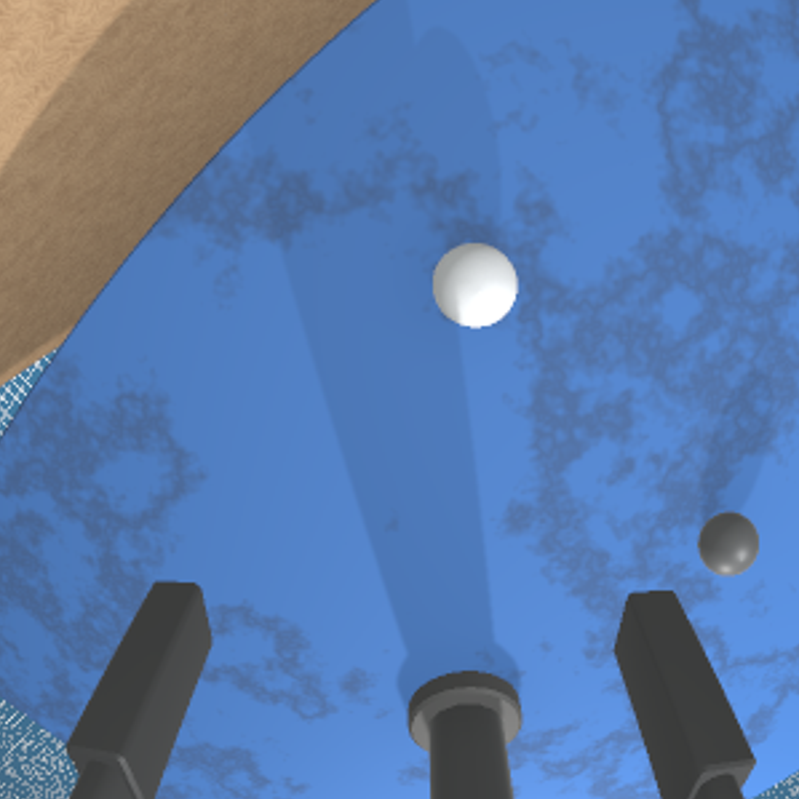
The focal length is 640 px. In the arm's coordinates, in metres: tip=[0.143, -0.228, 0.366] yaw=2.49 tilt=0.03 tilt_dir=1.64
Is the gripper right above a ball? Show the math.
Ball: at (474, 284)
Where the gripper would land: (409, 275)
Gap right in the picture ≈ 0.031 m
Gap up in the picture ≈ 0.004 m
Picture right, in the arm's axes = (cos(yaw), sin(yaw)) = (cos(2.49), sin(2.49)) = (-0.795, 0.606)
Picture up, in the arm's axes = (-sin(yaw), cos(yaw)) = (-0.606, -0.795)
Move = gap right * picture right + gap up * picture up = 0.031 * (-0.795, 0.606) + 0.004 * (-0.606, -0.795) = (-0.027, 0.016) m
Goal = tip + move = (0.143, -0.228) + (-0.027, 0.016) = (0.116, -0.212) m
Length of the move = sqrt((-0.027)^2 + 0.016^2) = 0.031 m
Lined up (within 0.02 m)? 0.031 >= 0.02, so no
